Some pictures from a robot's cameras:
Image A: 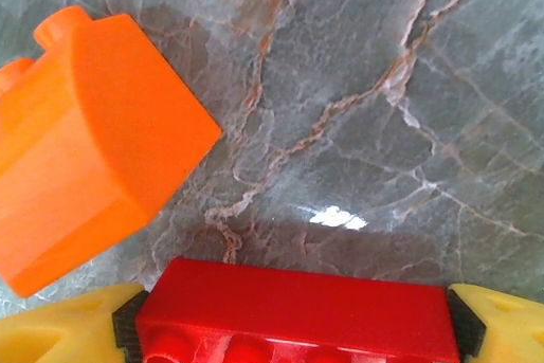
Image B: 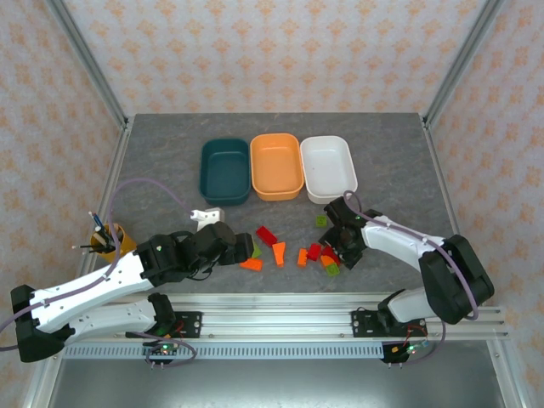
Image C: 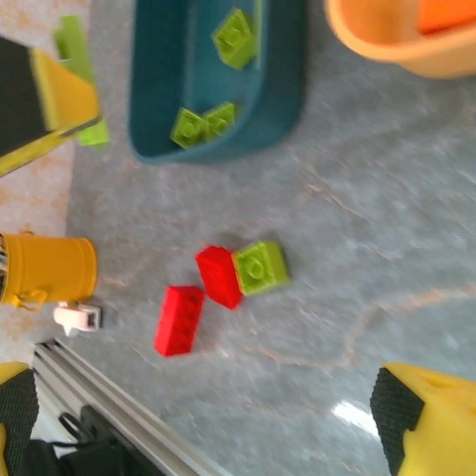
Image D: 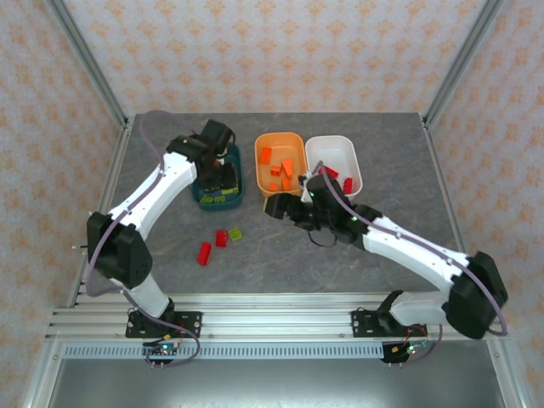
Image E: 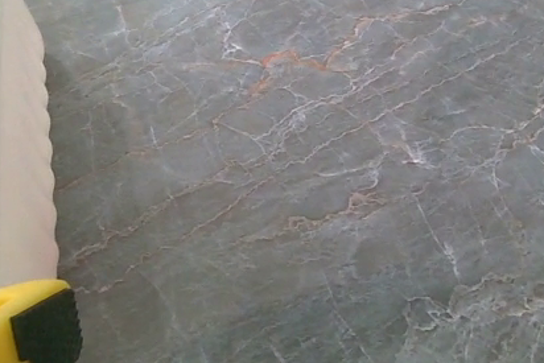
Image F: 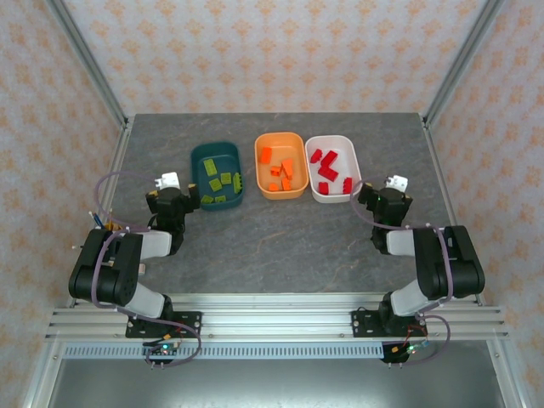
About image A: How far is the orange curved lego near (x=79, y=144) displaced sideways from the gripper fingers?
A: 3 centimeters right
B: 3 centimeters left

B

